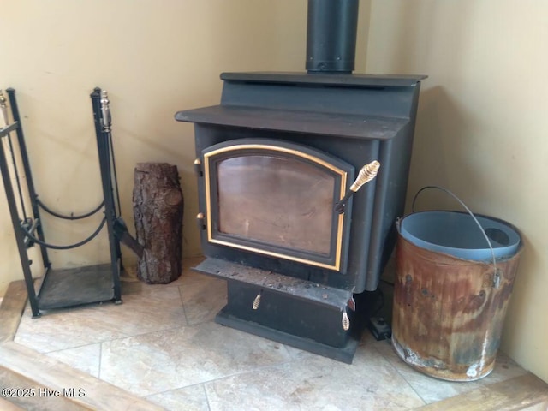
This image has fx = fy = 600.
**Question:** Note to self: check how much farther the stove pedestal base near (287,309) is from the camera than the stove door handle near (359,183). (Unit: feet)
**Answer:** 1.0

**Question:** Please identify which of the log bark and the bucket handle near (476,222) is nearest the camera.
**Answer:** bucket handle

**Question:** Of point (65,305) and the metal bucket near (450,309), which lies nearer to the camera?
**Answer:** metal bucket near (450,309)

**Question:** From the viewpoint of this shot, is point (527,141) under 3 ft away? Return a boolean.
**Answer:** False

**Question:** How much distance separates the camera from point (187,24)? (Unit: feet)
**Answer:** 6.4

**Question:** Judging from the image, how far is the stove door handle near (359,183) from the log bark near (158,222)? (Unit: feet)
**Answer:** 2.7

